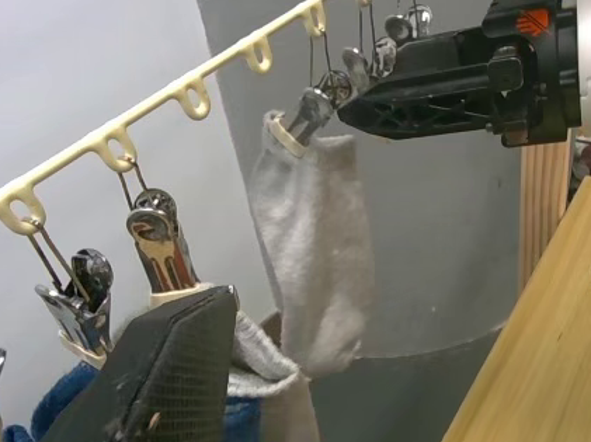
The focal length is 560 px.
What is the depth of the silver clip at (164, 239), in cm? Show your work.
Physical size ≈ 1.6 cm
Endpoints: (136, 248), (182, 234)
Size in the image = √((182 - 136)² + (248 - 234)²) = 48 px
Depth = focal length × physical size / size in the image = 560 × 1.6 / 48 = 18.7 cm
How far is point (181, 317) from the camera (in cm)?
8.5
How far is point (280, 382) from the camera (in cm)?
23.1
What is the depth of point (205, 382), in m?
0.09
